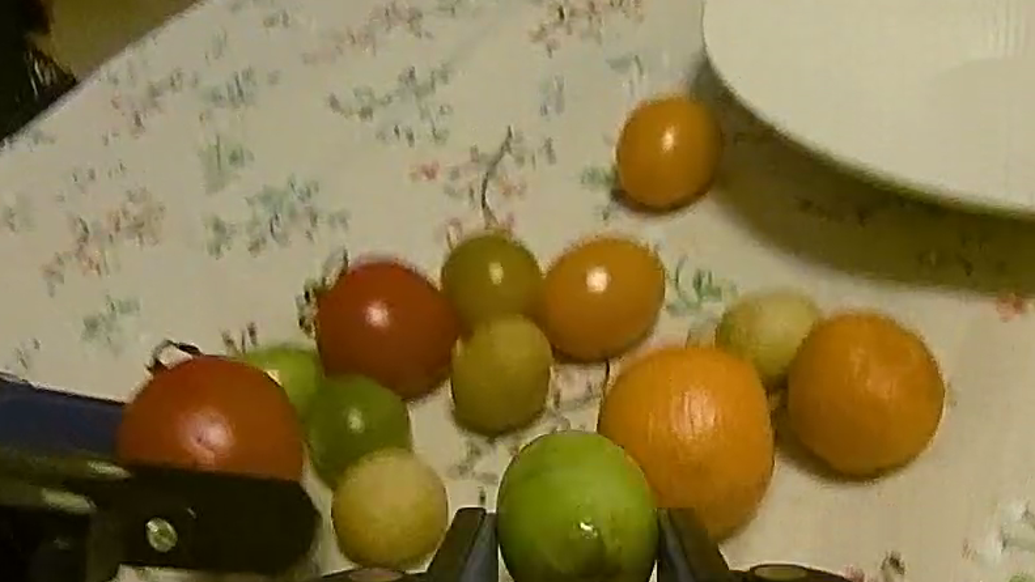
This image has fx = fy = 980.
which one is more distant the green fruit at (580,525) or the white bowl

the white bowl

How wide is the small orange fruit at (669,149) from the gripper's point of view?

3.4 cm

How far back from the lens is the small orange fruit at (669,149)?

29.4 cm

